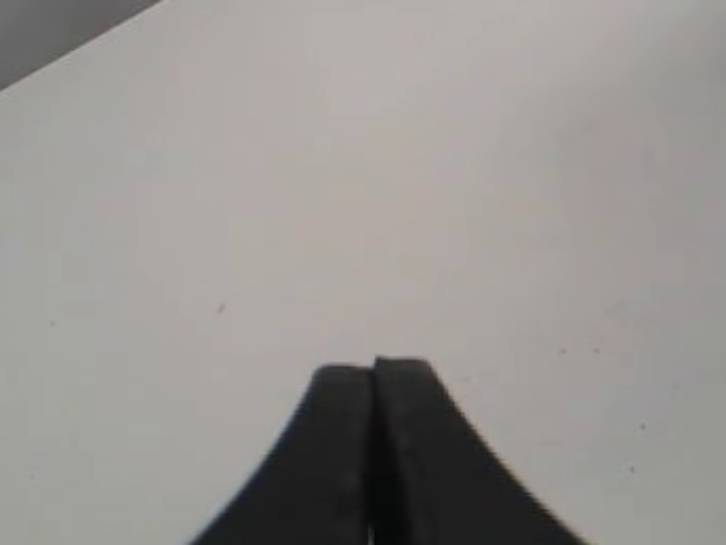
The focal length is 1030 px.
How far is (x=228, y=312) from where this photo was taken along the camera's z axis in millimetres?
402

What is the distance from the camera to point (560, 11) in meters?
0.438

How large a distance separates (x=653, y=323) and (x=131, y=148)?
0.295m

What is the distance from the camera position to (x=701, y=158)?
0.346m

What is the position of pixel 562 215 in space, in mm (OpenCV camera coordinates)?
(69, -20, 358)

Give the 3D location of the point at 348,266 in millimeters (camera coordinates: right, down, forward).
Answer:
(-6, -2, 390)

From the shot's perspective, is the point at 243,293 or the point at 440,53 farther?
the point at 440,53

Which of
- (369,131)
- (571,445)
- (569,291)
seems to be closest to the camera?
(571,445)

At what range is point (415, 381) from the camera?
112 millimetres

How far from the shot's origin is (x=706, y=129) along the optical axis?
0.355 metres

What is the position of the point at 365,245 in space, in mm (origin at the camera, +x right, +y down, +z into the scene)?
(1, -10, 393)

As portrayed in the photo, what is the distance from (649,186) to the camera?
349mm

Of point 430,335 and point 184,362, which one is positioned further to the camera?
point 184,362

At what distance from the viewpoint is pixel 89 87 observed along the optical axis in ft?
1.870

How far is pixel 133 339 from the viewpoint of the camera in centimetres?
41.6

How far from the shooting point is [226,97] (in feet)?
1.664

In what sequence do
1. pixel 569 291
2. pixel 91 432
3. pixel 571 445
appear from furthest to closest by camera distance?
pixel 91 432, pixel 569 291, pixel 571 445

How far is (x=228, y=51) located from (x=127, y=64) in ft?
0.230

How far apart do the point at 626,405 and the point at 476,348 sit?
55 millimetres

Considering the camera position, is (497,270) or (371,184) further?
(371,184)

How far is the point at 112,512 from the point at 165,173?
17.9cm

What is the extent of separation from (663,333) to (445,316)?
7.5 cm

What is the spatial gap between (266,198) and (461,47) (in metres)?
0.110
